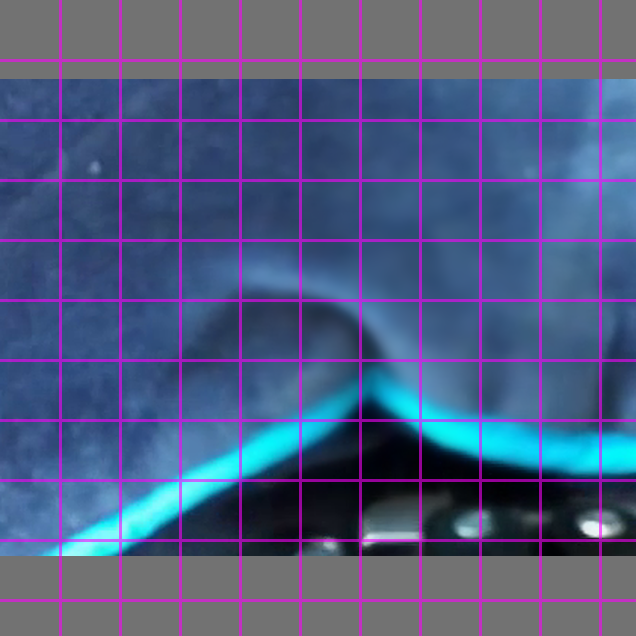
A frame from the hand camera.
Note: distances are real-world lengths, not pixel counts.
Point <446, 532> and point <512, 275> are 0.031 m apart.
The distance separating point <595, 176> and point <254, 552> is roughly 0.055 m.
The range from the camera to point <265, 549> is 0.122 m.
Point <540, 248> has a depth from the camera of 0.119 m.
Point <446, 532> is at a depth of 0.128 m.
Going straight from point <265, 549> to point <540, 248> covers 0.044 m.
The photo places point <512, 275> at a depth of 0.119 m.
